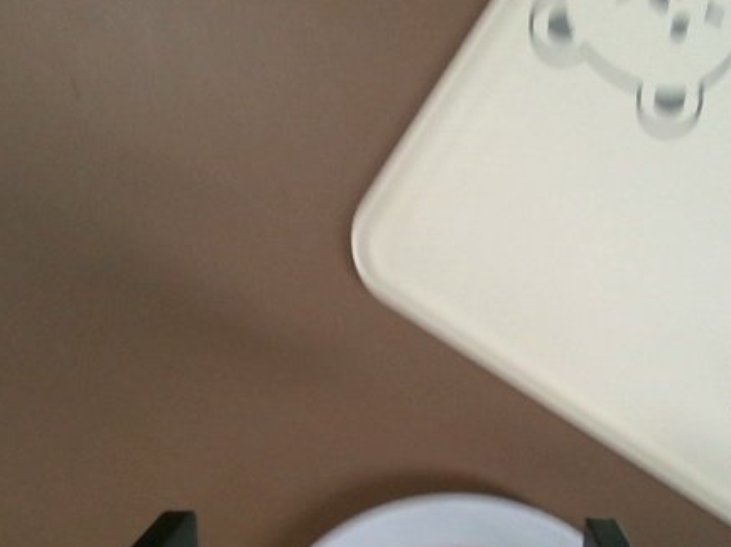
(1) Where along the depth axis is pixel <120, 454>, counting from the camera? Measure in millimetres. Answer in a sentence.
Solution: Pixel <120, 454> is at a depth of 374 millimetres.
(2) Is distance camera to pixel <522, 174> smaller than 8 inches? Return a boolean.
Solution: False
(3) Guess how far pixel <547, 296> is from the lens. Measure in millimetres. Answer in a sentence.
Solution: The z-distance from the camera to pixel <547, 296> is 344 millimetres.
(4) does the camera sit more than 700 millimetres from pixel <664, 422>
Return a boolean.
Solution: False
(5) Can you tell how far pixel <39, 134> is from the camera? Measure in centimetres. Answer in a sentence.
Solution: The camera sees pixel <39, 134> at a depth of 37.1 centimetres.
